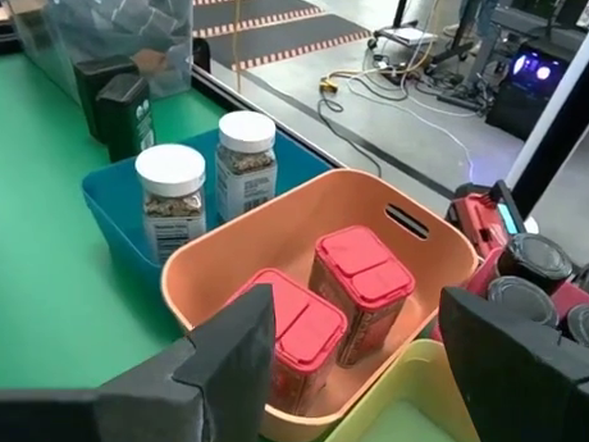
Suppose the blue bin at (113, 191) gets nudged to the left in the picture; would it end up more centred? no
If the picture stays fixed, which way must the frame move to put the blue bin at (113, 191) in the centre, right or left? left
